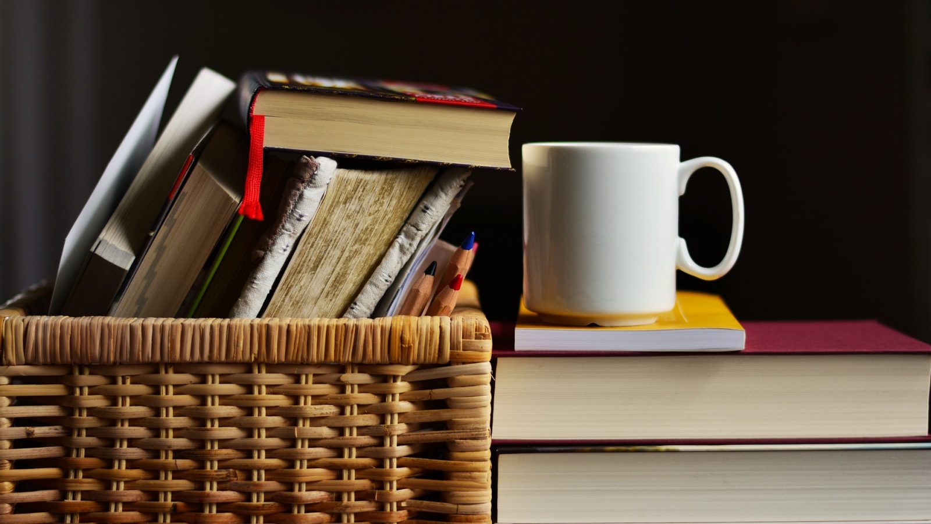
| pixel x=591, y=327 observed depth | 0.625 m |
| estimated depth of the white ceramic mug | 0.617 m |
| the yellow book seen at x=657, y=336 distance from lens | 0.605 m |
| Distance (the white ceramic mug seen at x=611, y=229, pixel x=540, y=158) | 0.053 m |
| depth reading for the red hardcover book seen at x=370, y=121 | 0.594 m |
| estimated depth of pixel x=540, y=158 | 0.624 m |
